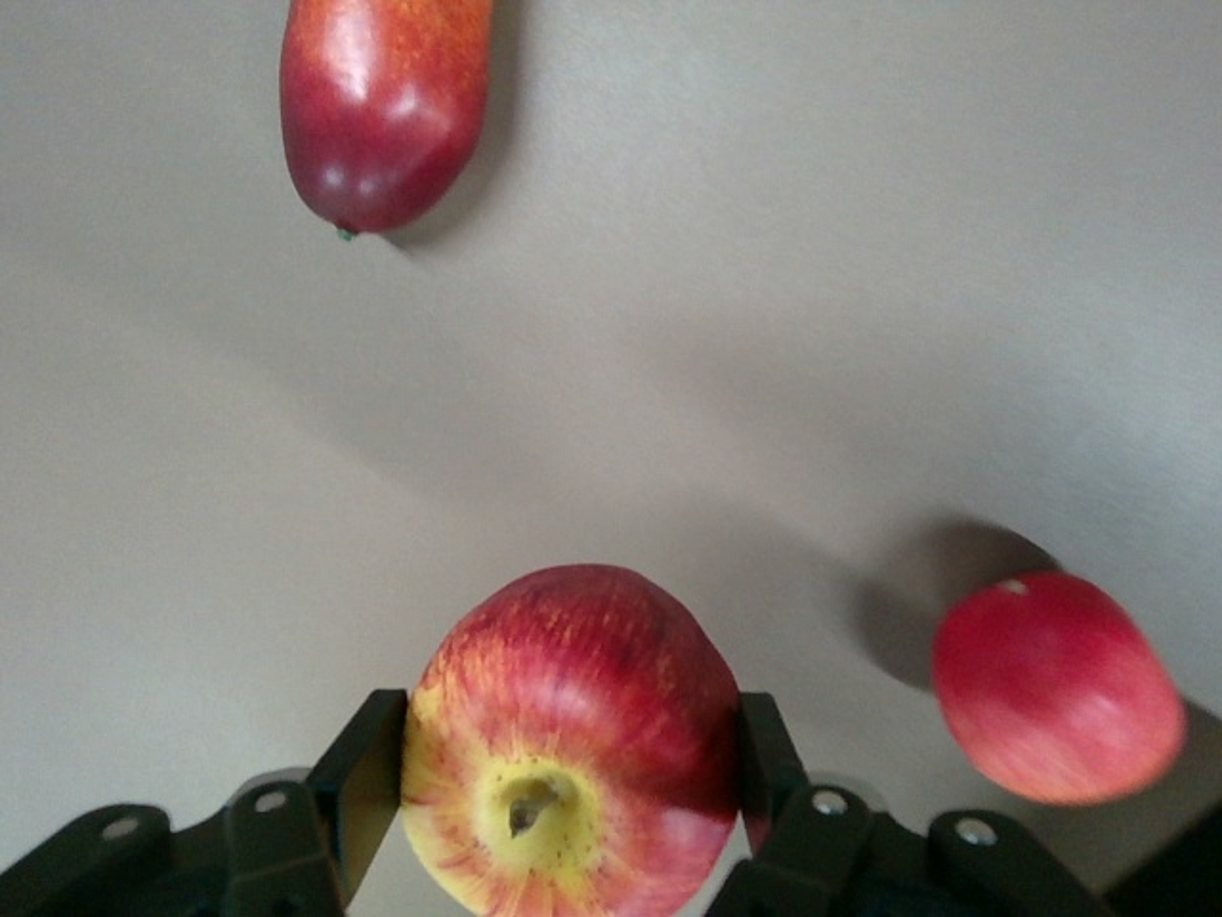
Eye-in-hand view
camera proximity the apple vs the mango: apple
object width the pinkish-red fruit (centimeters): 6.9
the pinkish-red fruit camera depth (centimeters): 23.8
